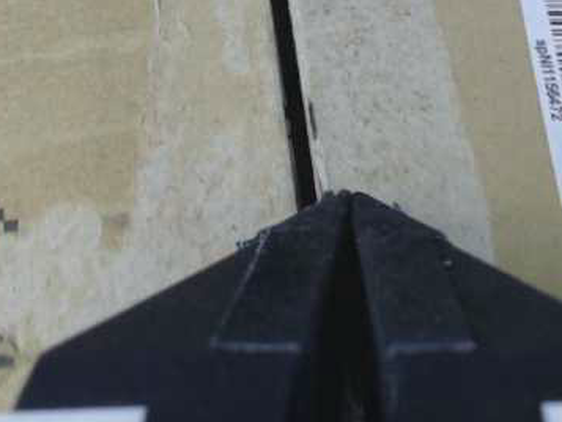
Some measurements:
farther from camera: pixel x=11, y=197 or pixel x=285, y=235? Reply in plain English.
Answer: Of pixel x=11, y=197 and pixel x=285, y=235, the one with the larger depth is pixel x=11, y=197.
So how far away from us is pixel x=88, y=109 in this picture? Reply in plain English.
Answer: The estimated depth of pixel x=88, y=109 from the camera is 0.168m.
Depth reading at pixel x=219, y=208? Reply in plain English.
Answer: Measured from the camera, pixel x=219, y=208 is 0.159m away.
What distance separates pixel x=439, y=82 from the camera? Reply in plain English.
Answer: The estimated depth of pixel x=439, y=82 from the camera is 0.167m.
how far away is pixel x=133, y=140 from the camera in this shot
Reply in plain English.
Answer: Along the camera's viewing axis, pixel x=133, y=140 is 0.165m out.
Judging from the image, how far is pixel x=88, y=109 from pixel x=439, y=82? Reply in plain English.
Answer: The straight-line distance between pixel x=88, y=109 and pixel x=439, y=82 is 0.057m.
Let me know the depth of pixel x=84, y=188. Reply in plain English.
Answer: From the lens, pixel x=84, y=188 is about 0.161m away.
